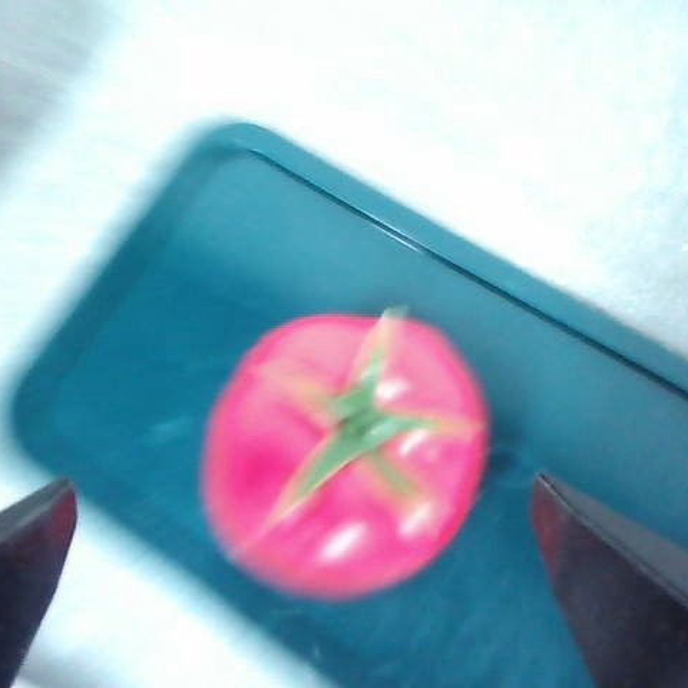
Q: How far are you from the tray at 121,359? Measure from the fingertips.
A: Roughly 14.9 cm.
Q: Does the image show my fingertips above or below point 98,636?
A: Above.
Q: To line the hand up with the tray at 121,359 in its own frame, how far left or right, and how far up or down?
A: 7.2 cm left, then 2.5 cm down.
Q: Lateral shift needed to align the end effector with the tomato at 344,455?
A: 1.0 cm right.
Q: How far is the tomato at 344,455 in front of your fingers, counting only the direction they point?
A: Roughly 4.1 cm.
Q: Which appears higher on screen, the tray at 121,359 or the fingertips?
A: The tray at 121,359.
